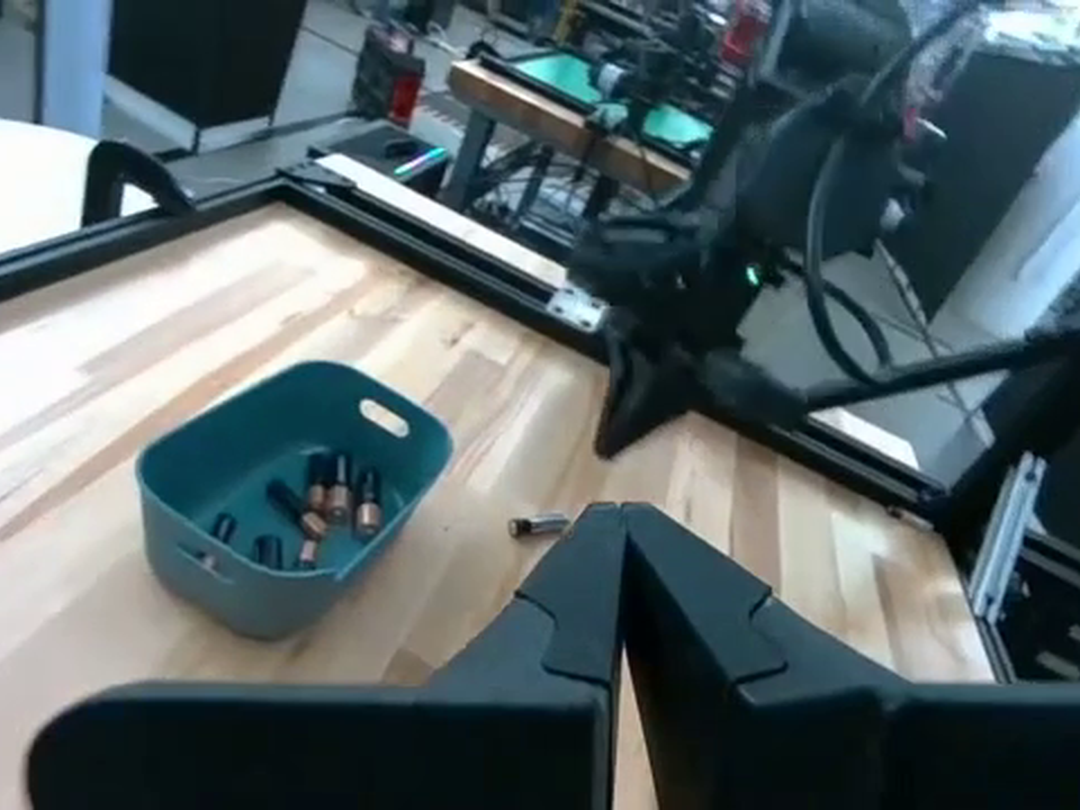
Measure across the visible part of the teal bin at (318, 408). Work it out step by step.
True size ≈ 15.9 cm
Opposite edges: (175, 592), (378, 382)
Size in pixels = √((378 − 175)² + (592 − 382)²) = 292 px
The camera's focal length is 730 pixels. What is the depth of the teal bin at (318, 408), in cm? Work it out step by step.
Depth = focal length × true size ÷ size in pixels = 730 × 15.9 ÷ 292 = 39.8 cm
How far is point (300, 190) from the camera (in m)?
0.707
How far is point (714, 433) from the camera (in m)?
0.682
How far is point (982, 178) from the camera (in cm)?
448.1
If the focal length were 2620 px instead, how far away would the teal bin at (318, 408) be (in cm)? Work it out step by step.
Depth = focal length × true size ÷ size in pixels = 2620 × 15.9 ÷ 292 = 142.7 cm
